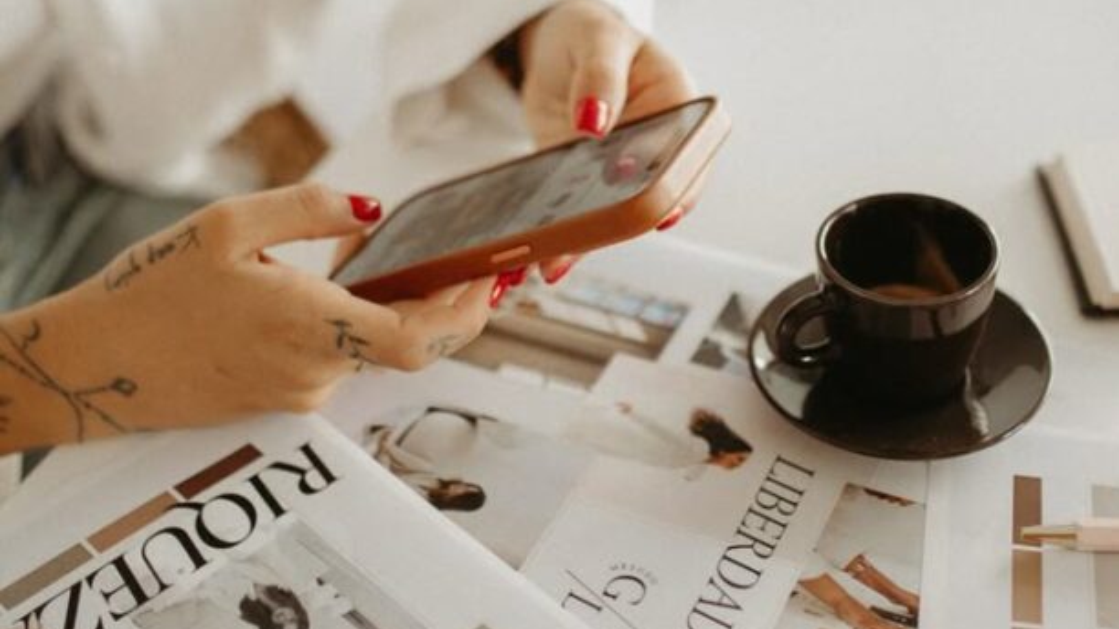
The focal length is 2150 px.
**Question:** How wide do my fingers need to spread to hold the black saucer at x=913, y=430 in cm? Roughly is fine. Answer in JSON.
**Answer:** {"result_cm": 10}

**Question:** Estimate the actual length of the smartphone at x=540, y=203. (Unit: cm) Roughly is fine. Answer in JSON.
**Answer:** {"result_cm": 15}

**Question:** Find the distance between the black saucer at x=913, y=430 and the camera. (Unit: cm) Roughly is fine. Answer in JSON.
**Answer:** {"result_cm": 78}

